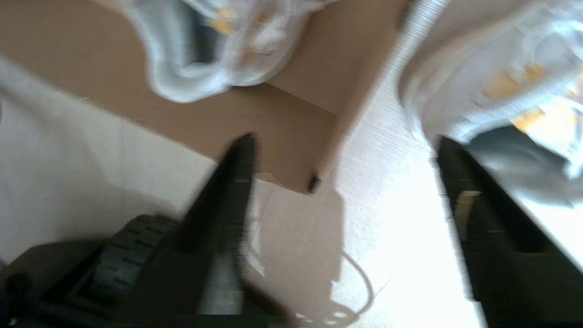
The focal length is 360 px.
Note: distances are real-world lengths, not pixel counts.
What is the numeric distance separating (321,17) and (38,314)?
408mm

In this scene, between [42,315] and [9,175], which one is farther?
[9,175]

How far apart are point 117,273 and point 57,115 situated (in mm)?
222

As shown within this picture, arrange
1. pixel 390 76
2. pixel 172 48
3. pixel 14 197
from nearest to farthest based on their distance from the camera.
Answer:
pixel 172 48 → pixel 390 76 → pixel 14 197

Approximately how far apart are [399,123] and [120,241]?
1.218 ft

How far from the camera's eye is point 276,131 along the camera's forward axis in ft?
0.972

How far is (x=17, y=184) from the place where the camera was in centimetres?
61.8

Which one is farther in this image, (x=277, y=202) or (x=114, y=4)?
(x=277, y=202)

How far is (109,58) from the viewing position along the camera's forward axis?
11.70 inches

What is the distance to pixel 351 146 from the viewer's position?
0.380 meters

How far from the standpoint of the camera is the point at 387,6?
269 millimetres

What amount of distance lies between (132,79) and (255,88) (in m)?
0.100

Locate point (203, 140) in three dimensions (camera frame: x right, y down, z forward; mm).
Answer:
(-64, -17, 266)

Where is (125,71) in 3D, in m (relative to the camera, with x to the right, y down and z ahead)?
(-0.132, -0.074, 0.293)

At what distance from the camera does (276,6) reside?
0.233 meters

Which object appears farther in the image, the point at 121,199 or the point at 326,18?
the point at 121,199

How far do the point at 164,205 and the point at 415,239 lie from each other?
35.7 cm

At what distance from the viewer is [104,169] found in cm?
52.8

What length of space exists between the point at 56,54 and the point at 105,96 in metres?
0.057

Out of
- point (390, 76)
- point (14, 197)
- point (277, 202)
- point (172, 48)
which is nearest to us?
point (172, 48)

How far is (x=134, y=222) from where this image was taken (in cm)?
49.3

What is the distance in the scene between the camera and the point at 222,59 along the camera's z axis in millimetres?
244

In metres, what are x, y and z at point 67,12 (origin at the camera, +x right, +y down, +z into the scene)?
(-0.192, -0.130, 0.317)
